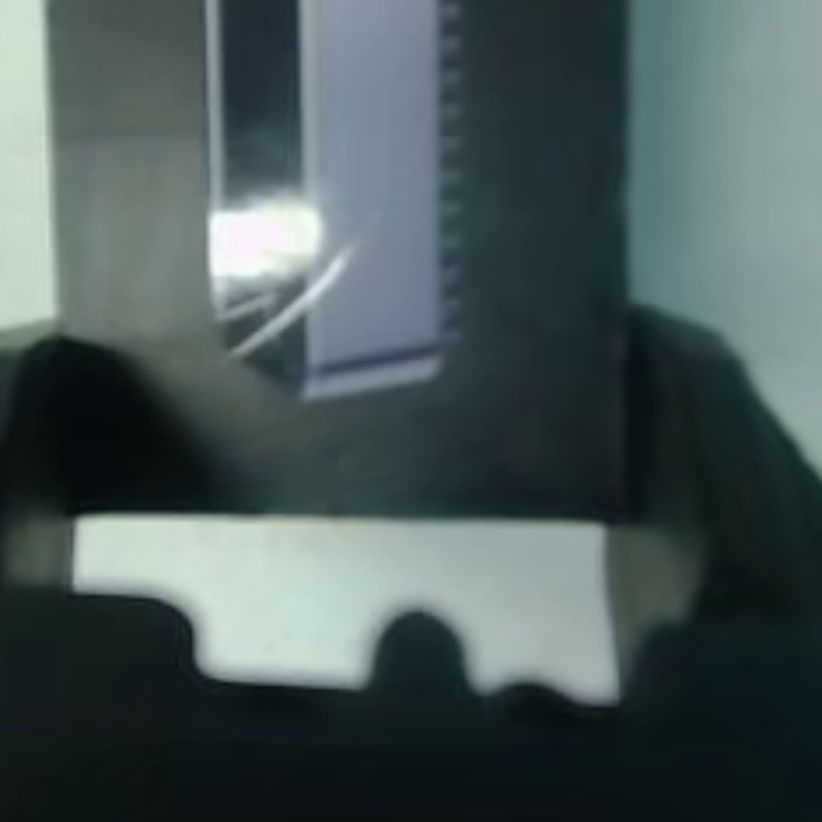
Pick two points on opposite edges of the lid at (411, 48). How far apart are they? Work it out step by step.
Real size ≈ 5.7 cm
Opposite edges: (47, 48), (627, 48)
Size in pixels = 627 - 47 = 580 px
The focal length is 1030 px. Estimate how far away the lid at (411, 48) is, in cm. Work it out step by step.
Depth = focal length · real size / size in pixels = 1030 · 5.7 / 580 = 10.1 cm
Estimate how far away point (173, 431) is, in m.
0.106
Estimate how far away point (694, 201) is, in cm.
14.4
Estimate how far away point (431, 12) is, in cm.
9.8
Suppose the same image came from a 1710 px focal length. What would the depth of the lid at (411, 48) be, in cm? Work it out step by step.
Depth = focal length · real size / size in pixels = 1710 · 5.7 / 580 = 16.8 cm
